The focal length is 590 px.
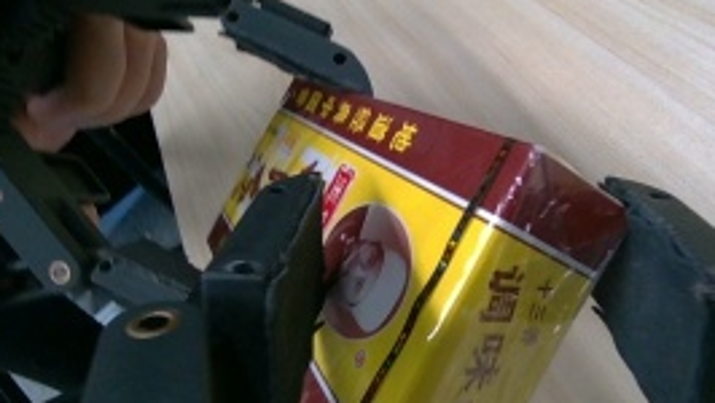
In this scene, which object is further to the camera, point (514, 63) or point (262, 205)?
point (514, 63)

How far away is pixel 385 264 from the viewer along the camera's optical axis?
10.2 cm

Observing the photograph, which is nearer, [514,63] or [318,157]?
[318,157]

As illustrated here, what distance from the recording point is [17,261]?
14.9 centimetres

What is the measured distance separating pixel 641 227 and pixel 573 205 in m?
0.02

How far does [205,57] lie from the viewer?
0.36 meters

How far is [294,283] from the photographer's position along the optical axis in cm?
7.9

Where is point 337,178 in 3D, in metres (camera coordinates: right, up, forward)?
(-0.004, 0.005, 0.127)

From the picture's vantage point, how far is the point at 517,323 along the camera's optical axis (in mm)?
75

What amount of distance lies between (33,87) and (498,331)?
0.530 ft

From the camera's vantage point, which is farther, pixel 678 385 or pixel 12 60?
pixel 12 60

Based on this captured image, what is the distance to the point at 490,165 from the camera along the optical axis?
0.271 feet

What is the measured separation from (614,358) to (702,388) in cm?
8.7

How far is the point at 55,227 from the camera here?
0.14 metres

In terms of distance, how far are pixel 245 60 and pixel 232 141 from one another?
58 mm

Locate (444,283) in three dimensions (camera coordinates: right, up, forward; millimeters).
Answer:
(11, -10, 73)

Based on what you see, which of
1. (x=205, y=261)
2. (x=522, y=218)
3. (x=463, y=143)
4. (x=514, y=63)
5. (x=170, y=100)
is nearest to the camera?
(x=522, y=218)

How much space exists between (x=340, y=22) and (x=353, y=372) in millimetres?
237

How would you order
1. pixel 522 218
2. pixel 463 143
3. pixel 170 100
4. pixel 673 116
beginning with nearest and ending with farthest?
pixel 522 218 < pixel 463 143 < pixel 673 116 < pixel 170 100

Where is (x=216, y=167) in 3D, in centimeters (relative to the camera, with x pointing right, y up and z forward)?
(-7.0, 1.7, 29.8)

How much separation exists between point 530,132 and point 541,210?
0.13 metres

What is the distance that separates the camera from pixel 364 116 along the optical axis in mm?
127

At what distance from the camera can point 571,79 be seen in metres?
0.20
